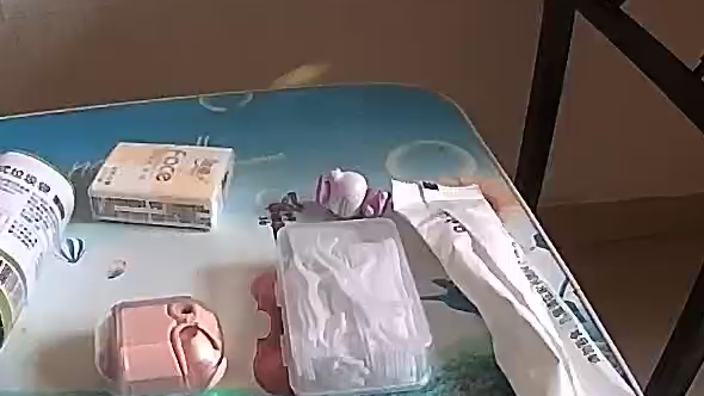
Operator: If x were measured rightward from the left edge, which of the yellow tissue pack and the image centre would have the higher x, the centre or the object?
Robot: the centre
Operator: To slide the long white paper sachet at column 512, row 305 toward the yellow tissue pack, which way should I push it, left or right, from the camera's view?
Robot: left
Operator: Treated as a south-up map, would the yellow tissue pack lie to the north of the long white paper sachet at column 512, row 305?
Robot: no
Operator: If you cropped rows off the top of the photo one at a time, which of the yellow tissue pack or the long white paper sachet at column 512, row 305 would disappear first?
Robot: the yellow tissue pack
